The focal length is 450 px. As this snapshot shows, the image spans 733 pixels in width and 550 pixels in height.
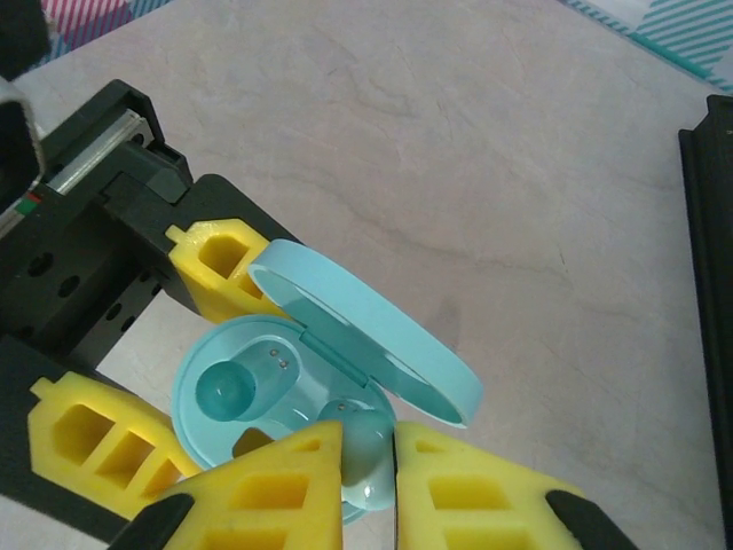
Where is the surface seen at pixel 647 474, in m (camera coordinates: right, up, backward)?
(0.184, -0.128, -0.287)

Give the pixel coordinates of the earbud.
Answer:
[369, 464]

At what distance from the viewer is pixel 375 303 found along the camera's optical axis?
84 millimetres

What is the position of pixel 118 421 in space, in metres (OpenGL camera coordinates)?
(-0.054, -0.032, -0.099)

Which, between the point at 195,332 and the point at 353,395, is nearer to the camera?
the point at 353,395

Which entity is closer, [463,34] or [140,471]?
[140,471]

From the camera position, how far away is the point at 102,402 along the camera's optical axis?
98 mm

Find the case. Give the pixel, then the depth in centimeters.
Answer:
(230, 367), 10.9 centimeters

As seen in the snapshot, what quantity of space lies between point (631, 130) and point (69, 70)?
0.572 metres

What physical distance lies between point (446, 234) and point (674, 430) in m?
0.209

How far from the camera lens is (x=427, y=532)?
55 mm

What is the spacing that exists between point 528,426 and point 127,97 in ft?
0.964

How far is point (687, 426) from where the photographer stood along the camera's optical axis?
0.979ft

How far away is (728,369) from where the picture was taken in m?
0.294

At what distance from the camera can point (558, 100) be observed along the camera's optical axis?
1.421 feet

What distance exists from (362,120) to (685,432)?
357 millimetres

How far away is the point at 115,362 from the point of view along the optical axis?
33.2 cm

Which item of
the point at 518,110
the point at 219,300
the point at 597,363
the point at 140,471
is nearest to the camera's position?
the point at 140,471

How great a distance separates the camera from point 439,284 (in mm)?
351
